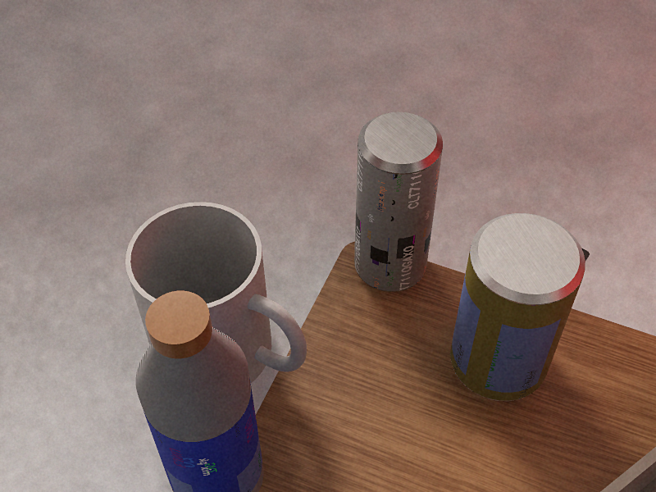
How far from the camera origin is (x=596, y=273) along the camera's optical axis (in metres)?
0.658

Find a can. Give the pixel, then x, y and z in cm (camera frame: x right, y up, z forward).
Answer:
(395, 199), at (4.2, 2.9, 56.3)

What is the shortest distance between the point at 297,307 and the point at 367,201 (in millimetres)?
107

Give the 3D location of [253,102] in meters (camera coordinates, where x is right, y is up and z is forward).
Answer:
(-0.064, 0.123, 0.770)

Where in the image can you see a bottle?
[198, 399]

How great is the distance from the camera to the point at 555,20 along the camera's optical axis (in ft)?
2.737

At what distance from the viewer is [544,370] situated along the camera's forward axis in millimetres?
576

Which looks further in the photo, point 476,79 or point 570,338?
point 476,79

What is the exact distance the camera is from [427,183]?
560mm

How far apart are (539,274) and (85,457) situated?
305 millimetres

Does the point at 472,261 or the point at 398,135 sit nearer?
the point at 472,261

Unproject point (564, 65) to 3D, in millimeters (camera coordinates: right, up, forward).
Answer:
(210, 160, 797)

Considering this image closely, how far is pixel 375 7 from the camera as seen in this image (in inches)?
33.38

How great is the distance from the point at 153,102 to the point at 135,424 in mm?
304

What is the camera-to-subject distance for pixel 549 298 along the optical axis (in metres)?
0.500

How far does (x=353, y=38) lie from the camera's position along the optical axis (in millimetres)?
821

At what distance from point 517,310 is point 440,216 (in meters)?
0.195

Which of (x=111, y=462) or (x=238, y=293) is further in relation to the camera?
(x=111, y=462)

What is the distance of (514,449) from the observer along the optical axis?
57.3 centimetres
